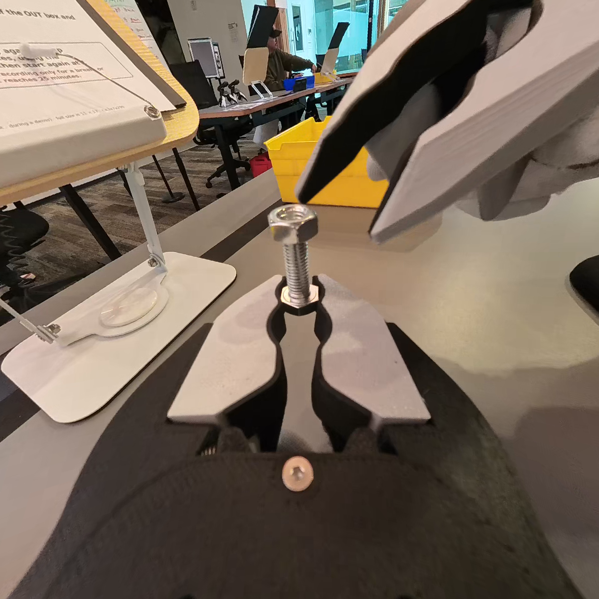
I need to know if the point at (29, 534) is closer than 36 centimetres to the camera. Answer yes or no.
yes

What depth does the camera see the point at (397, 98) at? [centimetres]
9.5 centimetres

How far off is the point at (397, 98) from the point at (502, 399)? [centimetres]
20.2 centimetres

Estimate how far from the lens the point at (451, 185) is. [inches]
2.6 inches

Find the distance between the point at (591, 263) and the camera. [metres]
0.245 metres

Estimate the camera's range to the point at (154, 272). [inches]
13.6 inches

